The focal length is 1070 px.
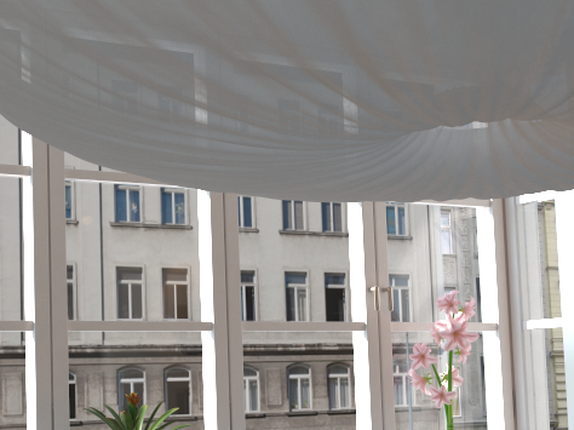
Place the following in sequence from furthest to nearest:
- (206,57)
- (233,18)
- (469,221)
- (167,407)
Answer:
(469,221), (167,407), (206,57), (233,18)

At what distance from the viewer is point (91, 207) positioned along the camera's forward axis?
54.1m

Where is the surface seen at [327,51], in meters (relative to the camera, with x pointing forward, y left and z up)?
(1.10, -0.04, 0.16)

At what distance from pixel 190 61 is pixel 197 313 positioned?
52505 mm

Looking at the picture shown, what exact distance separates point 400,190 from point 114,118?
0.58m

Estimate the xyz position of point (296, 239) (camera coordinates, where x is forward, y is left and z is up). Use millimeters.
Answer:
(53828, -422, -1228)

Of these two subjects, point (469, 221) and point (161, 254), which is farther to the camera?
point (469, 221)

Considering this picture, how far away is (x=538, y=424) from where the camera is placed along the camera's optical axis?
30367 mm

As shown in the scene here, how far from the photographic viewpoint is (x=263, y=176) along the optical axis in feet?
5.18

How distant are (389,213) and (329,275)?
424cm

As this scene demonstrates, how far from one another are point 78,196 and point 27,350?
19.3 metres

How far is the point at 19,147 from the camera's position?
54.2 metres

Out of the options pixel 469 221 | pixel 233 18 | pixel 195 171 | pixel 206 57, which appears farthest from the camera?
pixel 469 221

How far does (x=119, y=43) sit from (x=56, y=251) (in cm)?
256

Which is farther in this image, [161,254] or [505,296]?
[161,254]

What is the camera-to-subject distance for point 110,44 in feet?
3.75

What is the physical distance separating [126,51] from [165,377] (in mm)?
52380

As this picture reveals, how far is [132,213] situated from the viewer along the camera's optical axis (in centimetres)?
5409

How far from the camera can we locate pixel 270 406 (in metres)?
52.1

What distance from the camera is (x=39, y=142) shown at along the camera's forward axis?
364cm

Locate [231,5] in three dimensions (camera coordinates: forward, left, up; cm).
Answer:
(104, 5, 20)

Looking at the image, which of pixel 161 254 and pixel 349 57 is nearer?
pixel 349 57

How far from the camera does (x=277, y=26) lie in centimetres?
105
